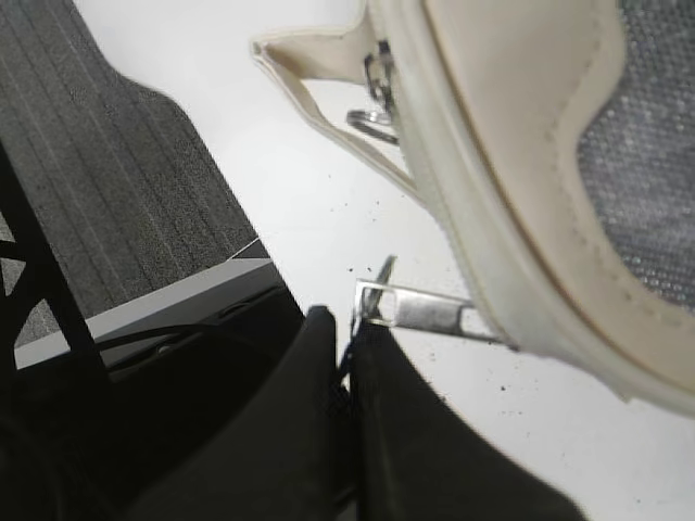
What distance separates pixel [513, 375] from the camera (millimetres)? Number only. 200
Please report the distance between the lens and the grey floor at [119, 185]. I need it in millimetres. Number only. 1570
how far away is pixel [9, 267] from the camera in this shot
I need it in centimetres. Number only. 42.1
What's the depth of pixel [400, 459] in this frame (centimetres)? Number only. 6.6
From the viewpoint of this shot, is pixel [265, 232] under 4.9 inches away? no
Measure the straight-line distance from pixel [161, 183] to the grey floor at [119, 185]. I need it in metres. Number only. 0.148
